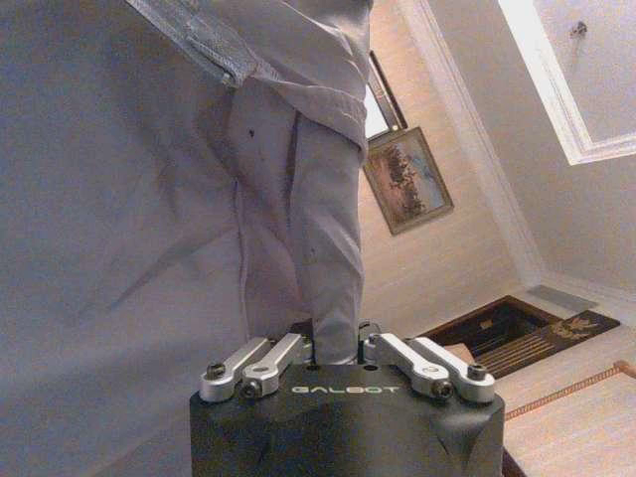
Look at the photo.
further back: the spot at pixel (583, 95) or the spot at pixel (455, 274):
The spot at pixel (455, 274)
distant one of the spot at pixel (587, 119), the spot at pixel (471, 81):
The spot at pixel (471, 81)
the spot at pixel (533, 302) distance to camera:
325 centimetres
